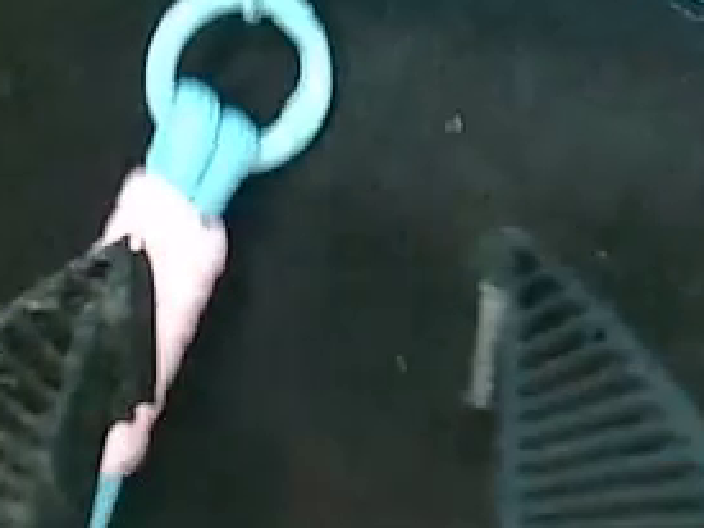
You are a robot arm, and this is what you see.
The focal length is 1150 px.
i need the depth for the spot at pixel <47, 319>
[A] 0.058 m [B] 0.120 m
[B] 0.120 m
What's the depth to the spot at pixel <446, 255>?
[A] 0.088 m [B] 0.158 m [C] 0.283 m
[B] 0.158 m
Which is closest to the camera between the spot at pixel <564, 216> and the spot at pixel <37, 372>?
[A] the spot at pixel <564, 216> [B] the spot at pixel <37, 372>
[B] the spot at pixel <37, 372>
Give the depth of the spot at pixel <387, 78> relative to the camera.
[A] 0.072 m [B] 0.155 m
[B] 0.155 m
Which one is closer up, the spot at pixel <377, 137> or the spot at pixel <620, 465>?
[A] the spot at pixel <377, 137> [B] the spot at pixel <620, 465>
[B] the spot at pixel <620, 465>
